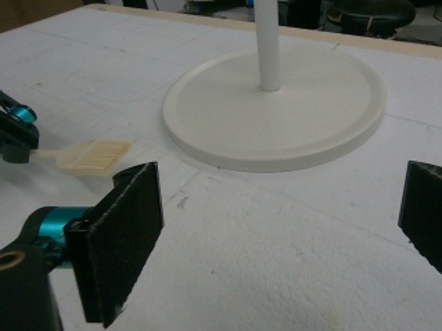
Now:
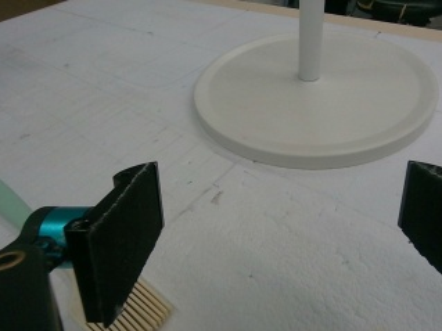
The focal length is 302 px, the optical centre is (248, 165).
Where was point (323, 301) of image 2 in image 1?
[277, 289]
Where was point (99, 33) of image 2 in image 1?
[72, 52]
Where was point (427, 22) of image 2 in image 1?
[394, 33]
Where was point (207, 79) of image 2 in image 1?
[175, 93]
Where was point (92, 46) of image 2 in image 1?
[65, 64]
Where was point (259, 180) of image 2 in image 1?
[223, 185]
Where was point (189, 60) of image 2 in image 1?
[159, 75]
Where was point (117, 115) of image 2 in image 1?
[88, 130]
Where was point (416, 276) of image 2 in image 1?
[361, 262]
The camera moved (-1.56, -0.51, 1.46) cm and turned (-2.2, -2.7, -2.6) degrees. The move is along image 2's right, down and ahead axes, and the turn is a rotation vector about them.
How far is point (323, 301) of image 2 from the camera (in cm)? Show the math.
Match in image 1: (277, 289)
Lens distortion: small
Corrected for the turn = (277, 289) rotated by (2.2, 2.7, 2.6) degrees = (286, 278)
Disparity in x = 286 - 323 = -37 px
Pixels from centre = 286 - 248 = 38 px
Depth = (focal length * move right - pixels from centre * move ahead) / disparity = (302 * (-1.56) - 38 * 1.46) / (-37) = (-471.12 - 55.48) / (-37) = -526.6 / (-37) = 14.2 cm
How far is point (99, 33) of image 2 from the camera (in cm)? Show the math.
Match in image 1: (72, 52)
Lens distortion: small
Corrected for the turn = (72, 52) rotated by (2.2, 2.7, 2.6) degrees = (93, 34)
Disparity in x = 93 - 99 = -6 px, too small to triangulate
Depth ~ 44.8 cm
